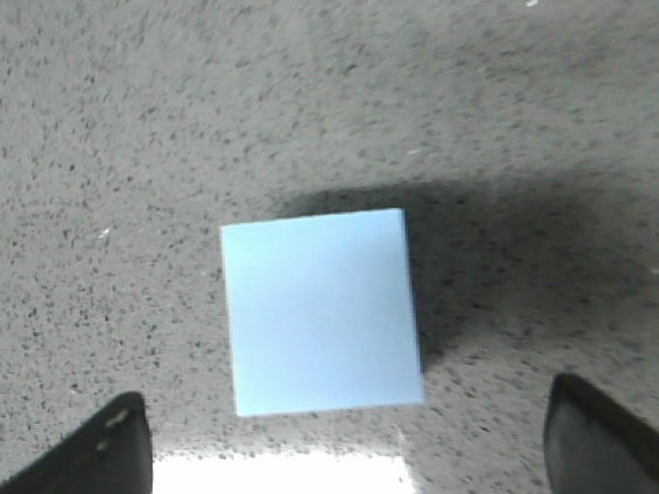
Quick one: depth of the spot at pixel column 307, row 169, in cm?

roughly 27.8 cm

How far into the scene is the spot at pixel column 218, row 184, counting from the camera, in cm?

roughly 28.2 cm

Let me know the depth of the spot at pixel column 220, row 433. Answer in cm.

roughly 27.2 cm

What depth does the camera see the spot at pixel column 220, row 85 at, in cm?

roughly 28.6 cm

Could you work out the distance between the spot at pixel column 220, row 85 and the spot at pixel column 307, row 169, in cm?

roughly 5.3 cm

